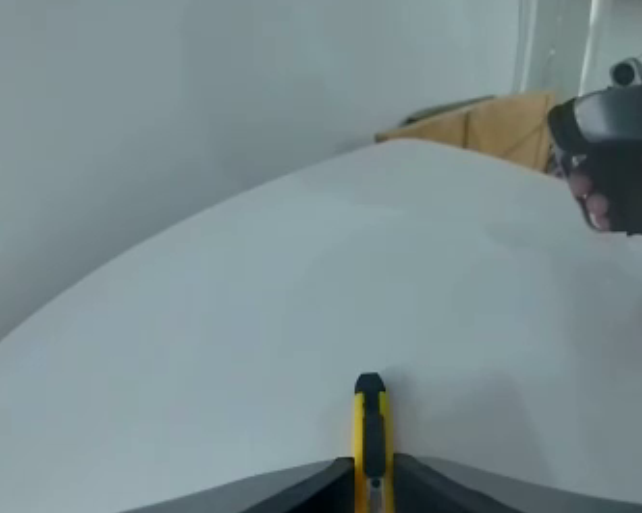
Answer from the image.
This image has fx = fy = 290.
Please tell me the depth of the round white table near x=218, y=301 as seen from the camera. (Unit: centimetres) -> 20.9 centimetres.
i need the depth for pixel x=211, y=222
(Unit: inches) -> 12.3 inches.
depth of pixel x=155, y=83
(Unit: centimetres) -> 35.4 centimetres.
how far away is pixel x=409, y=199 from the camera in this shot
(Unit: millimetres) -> 271 millimetres.
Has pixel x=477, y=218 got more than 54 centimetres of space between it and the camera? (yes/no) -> No.
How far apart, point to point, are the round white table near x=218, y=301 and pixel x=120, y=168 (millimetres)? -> 293 millimetres.
